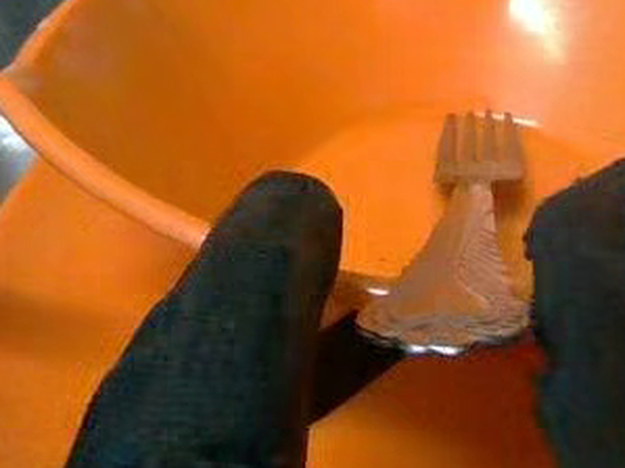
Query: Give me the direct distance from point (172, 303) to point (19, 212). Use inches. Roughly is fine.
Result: roughly 6 in
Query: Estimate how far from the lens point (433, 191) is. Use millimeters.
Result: roughly 224 mm
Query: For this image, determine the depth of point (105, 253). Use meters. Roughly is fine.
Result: roughly 0.21 m
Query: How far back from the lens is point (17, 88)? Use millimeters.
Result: roughly 152 mm
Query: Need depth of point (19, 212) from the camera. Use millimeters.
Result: roughly 211 mm
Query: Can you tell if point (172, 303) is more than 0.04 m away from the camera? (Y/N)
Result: Y
